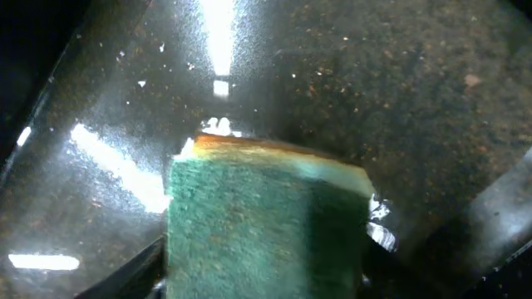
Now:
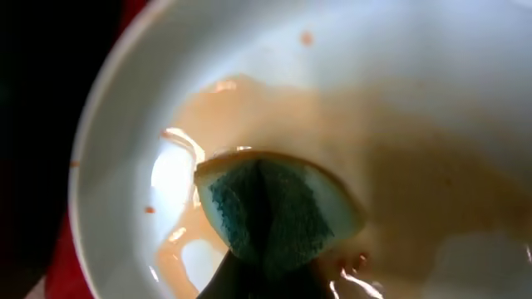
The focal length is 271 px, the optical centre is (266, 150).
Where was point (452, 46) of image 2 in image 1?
out of view
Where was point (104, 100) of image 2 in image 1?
out of view
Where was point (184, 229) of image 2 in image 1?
out of view
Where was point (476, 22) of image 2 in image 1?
out of view
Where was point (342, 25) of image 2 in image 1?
out of view
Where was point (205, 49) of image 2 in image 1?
out of view
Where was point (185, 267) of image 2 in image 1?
out of view
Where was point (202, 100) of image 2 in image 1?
out of view
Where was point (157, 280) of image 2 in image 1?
out of view
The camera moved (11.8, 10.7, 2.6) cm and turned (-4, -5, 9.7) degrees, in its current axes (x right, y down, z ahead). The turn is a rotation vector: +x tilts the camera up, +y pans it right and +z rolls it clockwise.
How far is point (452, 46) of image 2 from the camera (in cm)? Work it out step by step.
Match in image 1: out of view, so can't triangulate
Estimated depth ≈ 7.2 cm
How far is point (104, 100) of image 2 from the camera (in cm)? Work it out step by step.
Match in image 1: out of view, so can't triangulate
Estimated depth ≈ 8.2 cm
